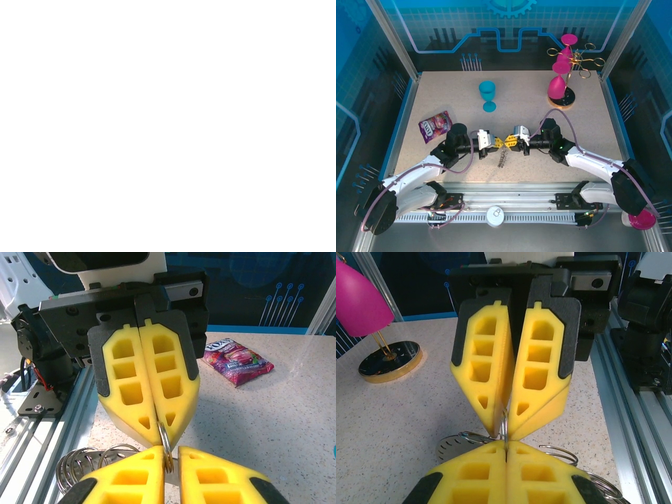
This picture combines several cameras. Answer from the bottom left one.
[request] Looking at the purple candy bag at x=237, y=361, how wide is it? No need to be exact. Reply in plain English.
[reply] Somewhere near 145mm.
